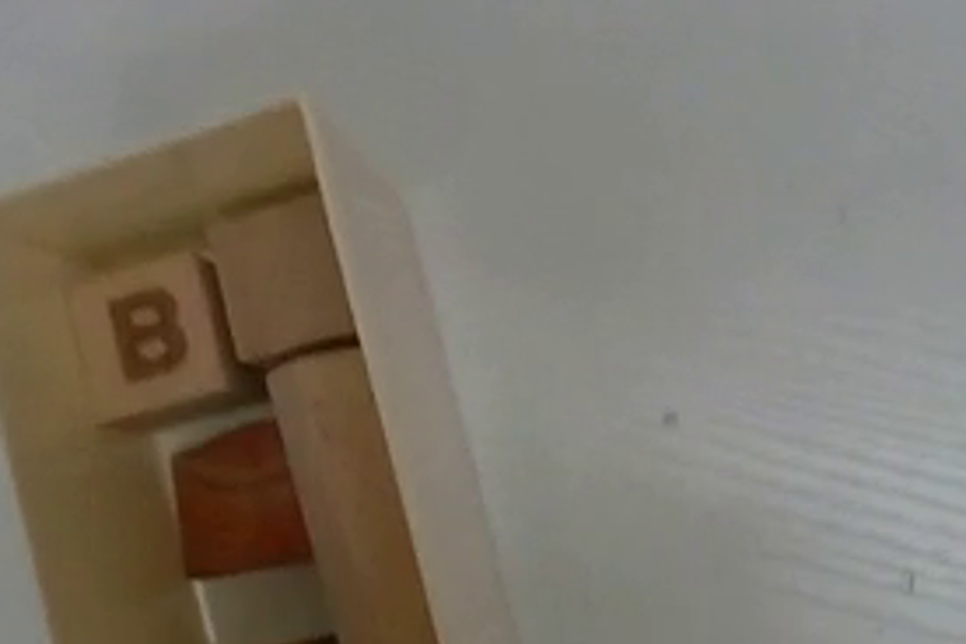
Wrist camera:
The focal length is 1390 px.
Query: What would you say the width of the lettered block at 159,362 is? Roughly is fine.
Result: 3 cm
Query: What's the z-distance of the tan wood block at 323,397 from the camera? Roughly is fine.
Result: 29 cm
